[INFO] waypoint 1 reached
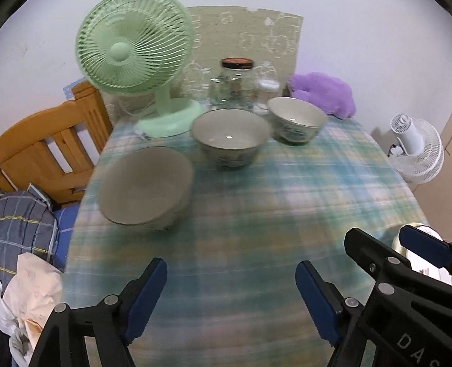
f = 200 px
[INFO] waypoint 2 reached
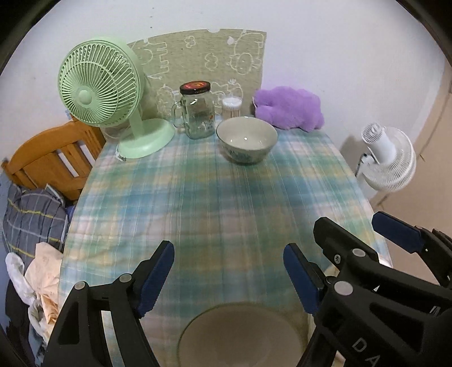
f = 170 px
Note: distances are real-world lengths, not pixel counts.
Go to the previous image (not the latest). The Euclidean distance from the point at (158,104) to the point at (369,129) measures 78.4 cm.
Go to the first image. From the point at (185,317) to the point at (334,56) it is 70.2 cm.
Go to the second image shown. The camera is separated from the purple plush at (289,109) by 41.5 cm.
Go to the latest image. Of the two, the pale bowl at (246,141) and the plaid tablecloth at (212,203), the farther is the pale bowl.
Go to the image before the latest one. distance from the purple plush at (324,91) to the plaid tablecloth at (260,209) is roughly 40.5 cm
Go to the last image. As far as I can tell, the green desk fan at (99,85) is 18.6 cm from the camera.
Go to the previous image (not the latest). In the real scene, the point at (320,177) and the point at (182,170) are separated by 23.8 cm, point to point.
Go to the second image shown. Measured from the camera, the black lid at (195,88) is 31.7 cm away.
